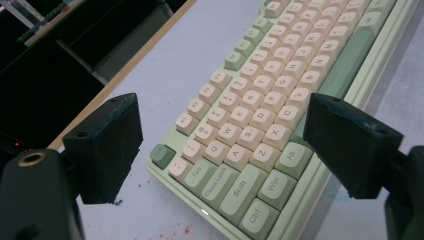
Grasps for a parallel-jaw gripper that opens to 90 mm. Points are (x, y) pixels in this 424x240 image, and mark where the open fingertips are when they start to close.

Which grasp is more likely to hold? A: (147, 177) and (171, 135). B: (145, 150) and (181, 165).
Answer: A

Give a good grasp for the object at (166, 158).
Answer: [[149, 174], [176, 139]]

